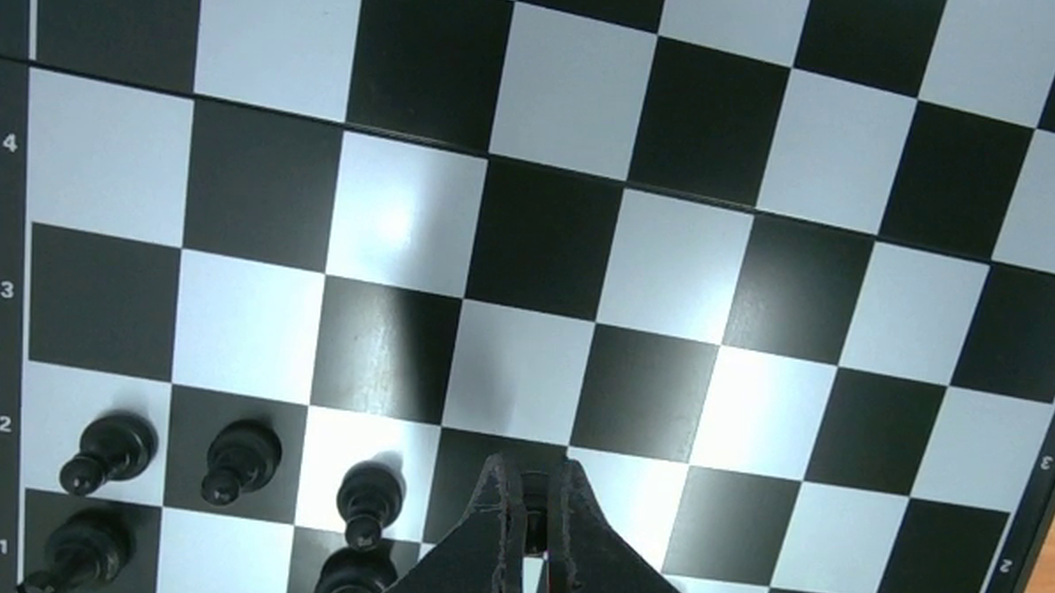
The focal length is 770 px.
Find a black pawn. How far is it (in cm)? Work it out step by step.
Location: (246, 445)
Edge pixels: (208, 450), (270, 481)
Apparent size = √((270 - 208)² + (481 - 450)²) = 69 px
Actual size ≈ 1.5 cm
Depth = focal length · actual size / apparent size = 770 · 1.5 / 69 = 16.7 cm
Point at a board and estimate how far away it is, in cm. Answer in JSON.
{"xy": [700, 227], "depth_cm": 17.9}
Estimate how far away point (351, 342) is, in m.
0.178
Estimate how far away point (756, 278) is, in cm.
18.3
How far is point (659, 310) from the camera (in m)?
0.183
